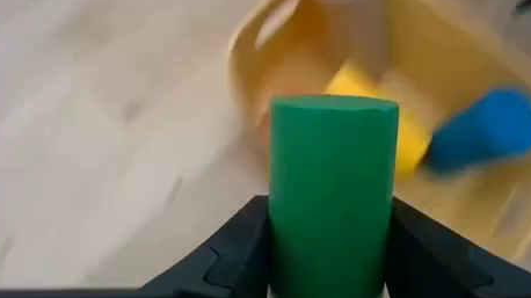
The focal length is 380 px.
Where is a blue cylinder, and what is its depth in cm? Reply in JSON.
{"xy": [491, 133], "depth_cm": 16.2}
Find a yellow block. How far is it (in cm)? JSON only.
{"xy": [349, 84], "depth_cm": 19.4}
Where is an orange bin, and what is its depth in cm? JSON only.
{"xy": [452, 62], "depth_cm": 19.5}
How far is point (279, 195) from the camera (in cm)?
8.5
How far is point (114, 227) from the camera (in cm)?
19.0
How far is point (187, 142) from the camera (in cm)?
20.7
